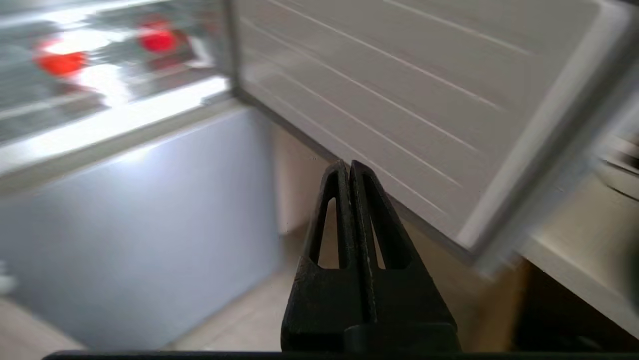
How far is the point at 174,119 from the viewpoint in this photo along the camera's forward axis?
0.654 m

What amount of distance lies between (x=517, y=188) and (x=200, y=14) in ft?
1.975

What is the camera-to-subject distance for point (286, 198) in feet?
3.194

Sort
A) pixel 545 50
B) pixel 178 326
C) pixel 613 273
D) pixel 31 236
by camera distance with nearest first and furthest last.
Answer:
pixel 545 50 → pixel 613 273 → pixel 31 236 → pixel 178 326

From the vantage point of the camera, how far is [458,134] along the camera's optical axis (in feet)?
1.200

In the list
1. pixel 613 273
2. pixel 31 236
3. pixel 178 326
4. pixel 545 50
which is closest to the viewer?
pixel 545 50

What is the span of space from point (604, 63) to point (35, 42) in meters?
0.696

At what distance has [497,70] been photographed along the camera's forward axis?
0.299 meters

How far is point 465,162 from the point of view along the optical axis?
0.377m

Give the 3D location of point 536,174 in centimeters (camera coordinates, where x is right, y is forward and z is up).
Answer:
(21.6, 31.9, 0.9)

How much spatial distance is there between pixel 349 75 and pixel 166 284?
73.9 cm

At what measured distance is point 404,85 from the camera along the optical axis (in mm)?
389

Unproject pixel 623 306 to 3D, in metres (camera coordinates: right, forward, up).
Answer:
(0.352, 0.372, -0.144)

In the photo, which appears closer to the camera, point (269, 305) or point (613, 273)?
point (613, 273)

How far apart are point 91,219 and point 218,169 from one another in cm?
25.9

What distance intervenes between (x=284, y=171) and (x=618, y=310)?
2.324ft

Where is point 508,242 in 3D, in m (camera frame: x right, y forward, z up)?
(0.227, 0.388, -0.073)

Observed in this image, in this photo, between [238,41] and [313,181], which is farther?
[313,181]

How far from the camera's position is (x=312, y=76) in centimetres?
51.7

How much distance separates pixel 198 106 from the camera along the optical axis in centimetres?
67.8

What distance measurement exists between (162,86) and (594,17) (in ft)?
2.148

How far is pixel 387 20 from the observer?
363 mm
